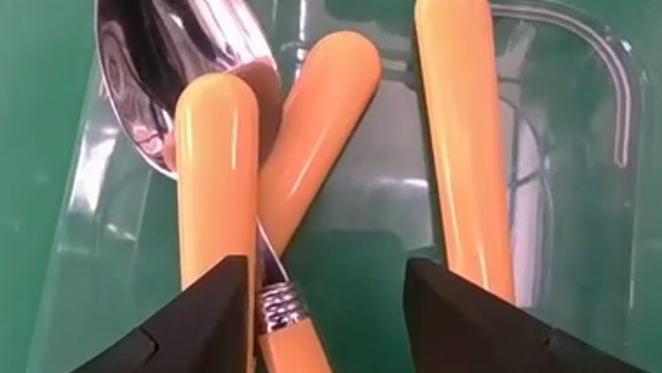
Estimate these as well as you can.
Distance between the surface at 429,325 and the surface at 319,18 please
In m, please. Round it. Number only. 0.09
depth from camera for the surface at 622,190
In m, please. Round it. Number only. 0.14
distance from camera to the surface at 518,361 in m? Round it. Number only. 0.07
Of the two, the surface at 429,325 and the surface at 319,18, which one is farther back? surface at 319,18
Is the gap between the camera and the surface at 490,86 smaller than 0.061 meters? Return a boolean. False
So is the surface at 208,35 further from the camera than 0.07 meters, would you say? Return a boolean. True
